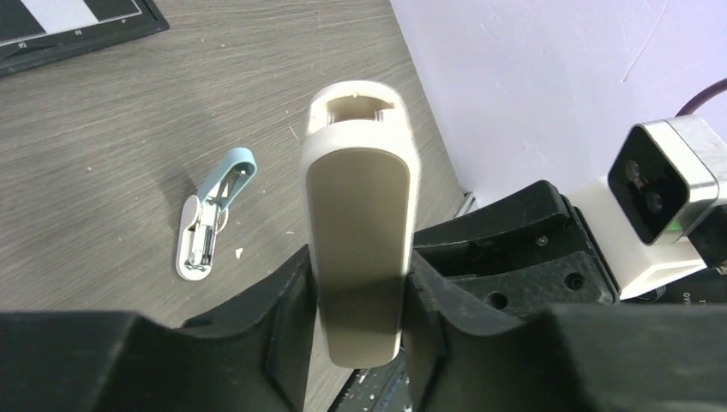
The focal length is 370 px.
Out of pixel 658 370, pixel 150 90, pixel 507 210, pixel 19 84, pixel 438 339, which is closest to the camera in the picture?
pixel 658 370

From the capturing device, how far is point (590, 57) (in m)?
0.587

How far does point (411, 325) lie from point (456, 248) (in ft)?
0.283

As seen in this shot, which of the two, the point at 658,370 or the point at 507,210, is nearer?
the point at 658,370

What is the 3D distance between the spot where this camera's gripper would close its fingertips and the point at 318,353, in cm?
27.6

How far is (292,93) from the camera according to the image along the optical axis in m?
0.427

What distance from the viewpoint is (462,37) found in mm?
659

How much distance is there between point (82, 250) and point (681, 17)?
0.750 metres

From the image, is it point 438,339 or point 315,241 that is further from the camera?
point 315,241

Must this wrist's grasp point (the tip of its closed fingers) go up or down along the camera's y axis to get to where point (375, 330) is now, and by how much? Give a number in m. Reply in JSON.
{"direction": "down", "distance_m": 0.024}

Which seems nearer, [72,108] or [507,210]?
[507,210]

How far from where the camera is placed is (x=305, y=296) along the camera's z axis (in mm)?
114

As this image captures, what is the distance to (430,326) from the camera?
0.077 meters

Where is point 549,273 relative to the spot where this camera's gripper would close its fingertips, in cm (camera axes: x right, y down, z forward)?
(8.3, 1.0, 1.1)

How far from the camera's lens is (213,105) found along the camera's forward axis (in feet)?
1.120

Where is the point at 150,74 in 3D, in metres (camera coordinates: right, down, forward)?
(-0.174, -0.110, 0.300)

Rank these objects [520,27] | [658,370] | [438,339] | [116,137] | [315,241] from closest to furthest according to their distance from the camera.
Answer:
[658,370] → [438,339] → [315,241] → [116,137] → [520,27]

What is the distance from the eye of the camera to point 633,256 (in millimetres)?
160

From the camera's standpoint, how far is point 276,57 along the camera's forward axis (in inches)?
16.37

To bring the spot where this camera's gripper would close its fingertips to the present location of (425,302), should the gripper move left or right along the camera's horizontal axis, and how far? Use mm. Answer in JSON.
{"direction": "right", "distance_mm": 17}

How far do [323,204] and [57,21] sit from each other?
10.46 inches

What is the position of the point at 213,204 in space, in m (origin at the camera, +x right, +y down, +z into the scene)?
(-0.120, -0.003, 0.297)

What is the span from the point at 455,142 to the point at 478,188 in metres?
0.110

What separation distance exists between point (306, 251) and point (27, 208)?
20.8cm

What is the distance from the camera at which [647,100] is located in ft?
1.893

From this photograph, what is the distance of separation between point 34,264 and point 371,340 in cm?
22.2

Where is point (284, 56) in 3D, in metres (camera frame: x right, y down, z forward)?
(-0.091, -0.176, 0.426)
